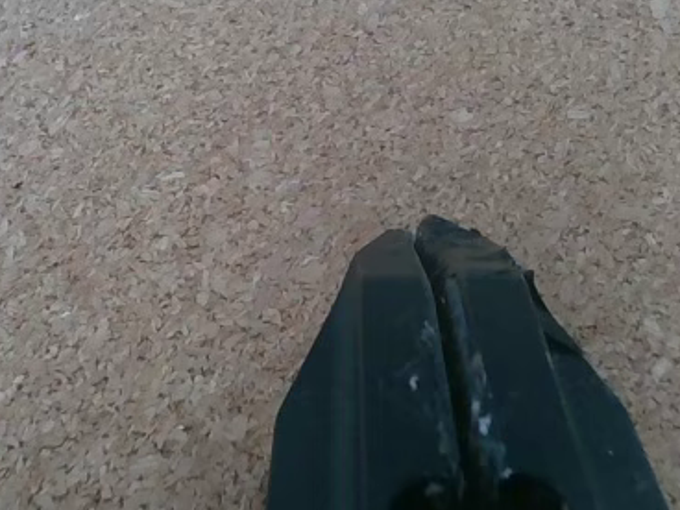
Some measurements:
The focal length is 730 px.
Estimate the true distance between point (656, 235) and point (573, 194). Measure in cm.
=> 1.3
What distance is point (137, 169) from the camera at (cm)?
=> 12.3
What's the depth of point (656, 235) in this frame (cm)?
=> 10.5
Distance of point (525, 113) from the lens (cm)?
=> 12.0
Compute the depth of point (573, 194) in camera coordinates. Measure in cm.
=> 11.0
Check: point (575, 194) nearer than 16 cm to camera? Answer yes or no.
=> Yes.
